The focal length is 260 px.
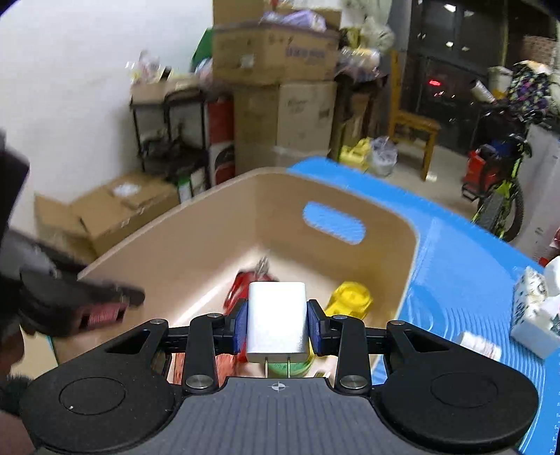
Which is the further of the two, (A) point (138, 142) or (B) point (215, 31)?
(A) point (138, 142)

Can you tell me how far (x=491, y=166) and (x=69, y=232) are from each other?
202.1cm

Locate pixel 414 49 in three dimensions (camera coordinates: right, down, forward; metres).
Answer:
(1.375, -2.000, 1.802)

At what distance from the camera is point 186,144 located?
107.3cm

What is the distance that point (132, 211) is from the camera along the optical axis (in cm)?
81.0

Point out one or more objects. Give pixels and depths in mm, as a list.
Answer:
- bin [217,224]: 278 mm
- white plug adapter [277,319]: 122 mm
- small white bottle [480,345]: 211 mm

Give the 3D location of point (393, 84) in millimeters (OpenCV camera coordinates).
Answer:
(796, -1129, 1433)

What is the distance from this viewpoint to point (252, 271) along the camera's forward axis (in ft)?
1.037

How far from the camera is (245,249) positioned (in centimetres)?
34.0

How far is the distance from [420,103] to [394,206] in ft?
8.882

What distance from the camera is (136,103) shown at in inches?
32.69

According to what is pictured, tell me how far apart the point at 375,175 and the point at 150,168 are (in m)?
1.344

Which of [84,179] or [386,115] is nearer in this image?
[84,179]

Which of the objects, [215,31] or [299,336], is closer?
[299,336]

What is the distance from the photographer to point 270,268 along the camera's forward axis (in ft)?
1.118

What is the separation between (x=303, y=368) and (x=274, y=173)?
0.212 metres

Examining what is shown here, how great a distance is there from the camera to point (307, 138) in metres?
1.022

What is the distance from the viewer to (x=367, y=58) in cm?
116.3
